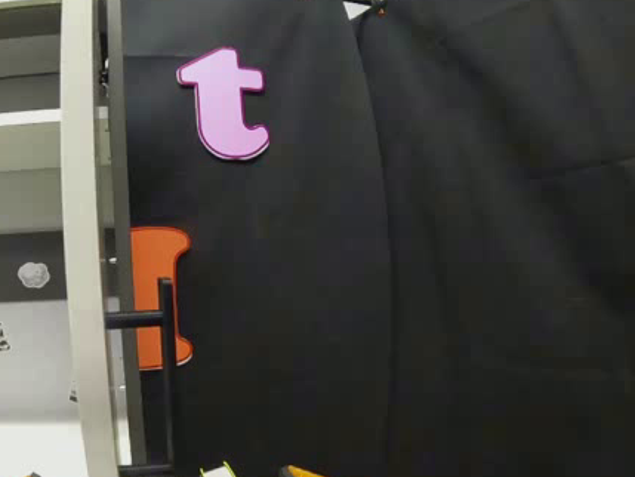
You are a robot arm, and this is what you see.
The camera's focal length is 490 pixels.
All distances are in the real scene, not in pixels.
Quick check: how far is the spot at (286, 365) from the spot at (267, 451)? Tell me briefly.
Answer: 27.7 cm or so.
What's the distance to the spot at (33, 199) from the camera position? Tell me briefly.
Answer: Roughly 72.8 cm from the viewpoint.
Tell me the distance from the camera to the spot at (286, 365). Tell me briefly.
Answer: The camera is 123.7 cm from the spot at (286, 365).
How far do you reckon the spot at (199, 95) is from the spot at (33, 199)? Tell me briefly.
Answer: Best guess: 69.3 cm.
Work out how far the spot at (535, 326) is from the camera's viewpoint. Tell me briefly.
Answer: It's about 112.3 cm away.
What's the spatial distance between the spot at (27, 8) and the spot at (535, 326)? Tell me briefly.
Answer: That's roughly 127.6 cm.
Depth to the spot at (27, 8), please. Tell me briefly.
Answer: Looks like 46.7 cm.
